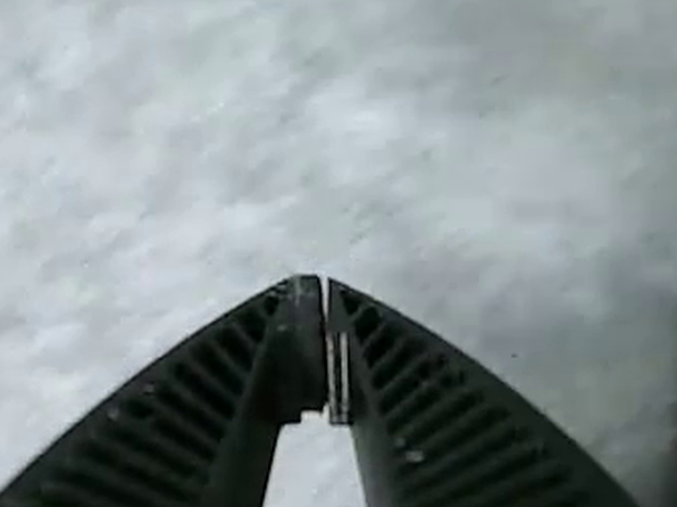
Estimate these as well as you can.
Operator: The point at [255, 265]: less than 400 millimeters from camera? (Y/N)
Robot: Y
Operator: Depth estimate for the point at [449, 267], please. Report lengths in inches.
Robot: I'd estimate 7.3 inches.
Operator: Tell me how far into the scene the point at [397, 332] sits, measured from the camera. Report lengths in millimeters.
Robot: The depth is 119 millimeters.
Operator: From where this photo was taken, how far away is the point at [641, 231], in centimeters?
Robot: It's about 18.1 centimeters away.
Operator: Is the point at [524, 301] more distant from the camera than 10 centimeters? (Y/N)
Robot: Y
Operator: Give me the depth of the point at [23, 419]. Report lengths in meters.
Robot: 0.204 meters.
